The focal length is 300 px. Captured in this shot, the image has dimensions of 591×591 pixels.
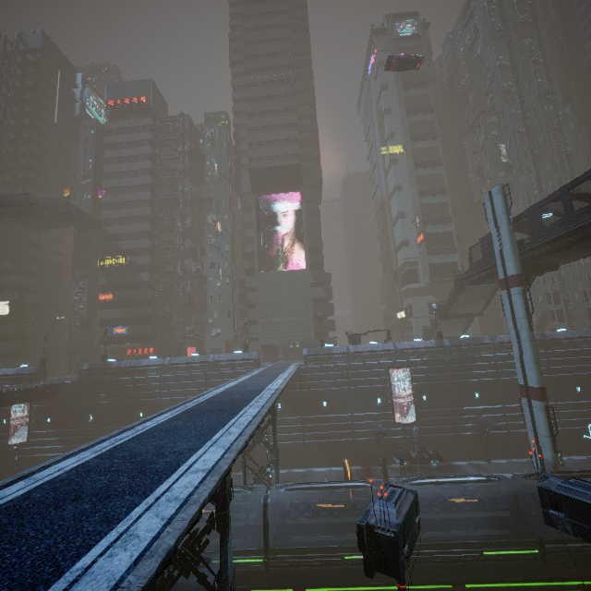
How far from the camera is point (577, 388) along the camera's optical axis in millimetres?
35000

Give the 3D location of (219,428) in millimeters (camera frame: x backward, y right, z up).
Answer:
(-9648, -2487, -4357)

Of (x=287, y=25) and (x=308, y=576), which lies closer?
(x=308, y=576)

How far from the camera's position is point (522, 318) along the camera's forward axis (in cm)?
2394

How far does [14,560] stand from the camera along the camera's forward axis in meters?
3.85

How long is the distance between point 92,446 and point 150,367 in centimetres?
3327

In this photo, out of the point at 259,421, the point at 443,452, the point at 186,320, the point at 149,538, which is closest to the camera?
the point at 149,538

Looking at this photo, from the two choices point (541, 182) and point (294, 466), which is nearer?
point (294, 466)

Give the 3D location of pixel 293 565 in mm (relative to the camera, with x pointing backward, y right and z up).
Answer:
(-18328, -143, -16753)

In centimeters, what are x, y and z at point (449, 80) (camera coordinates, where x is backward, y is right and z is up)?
(-7275, 3785, 5286)

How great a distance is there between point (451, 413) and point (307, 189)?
43.7 metres

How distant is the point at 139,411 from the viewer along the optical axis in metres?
37.8

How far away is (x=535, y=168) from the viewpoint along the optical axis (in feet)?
183

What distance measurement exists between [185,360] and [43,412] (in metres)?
19.4

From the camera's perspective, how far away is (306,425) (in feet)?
119

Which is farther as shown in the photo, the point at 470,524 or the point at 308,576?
the point at 470,524

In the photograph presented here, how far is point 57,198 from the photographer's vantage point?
150 feet

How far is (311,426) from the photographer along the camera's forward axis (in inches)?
1419

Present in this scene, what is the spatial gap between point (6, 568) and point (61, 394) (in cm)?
4503

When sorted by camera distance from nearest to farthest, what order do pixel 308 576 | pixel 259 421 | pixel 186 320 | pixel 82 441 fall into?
pixel 259 421, pixel 308 576, pixel 82 441, pixel 186 320

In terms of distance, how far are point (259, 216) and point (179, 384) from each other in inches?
1828

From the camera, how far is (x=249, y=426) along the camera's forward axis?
31.7 ft

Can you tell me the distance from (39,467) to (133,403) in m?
35.3
